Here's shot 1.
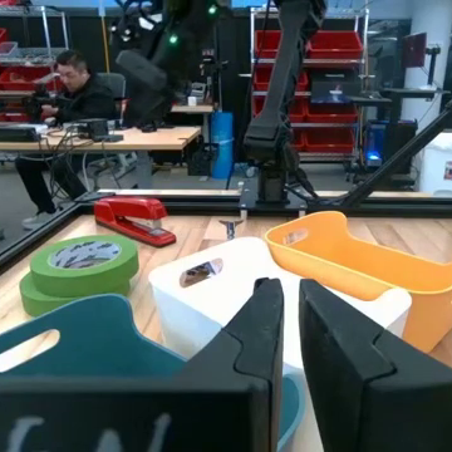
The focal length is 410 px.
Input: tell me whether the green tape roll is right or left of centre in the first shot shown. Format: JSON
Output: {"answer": "left"}
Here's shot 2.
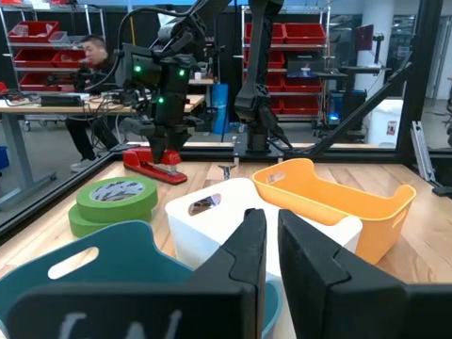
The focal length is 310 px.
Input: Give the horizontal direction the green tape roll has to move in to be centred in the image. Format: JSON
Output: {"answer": "right"}
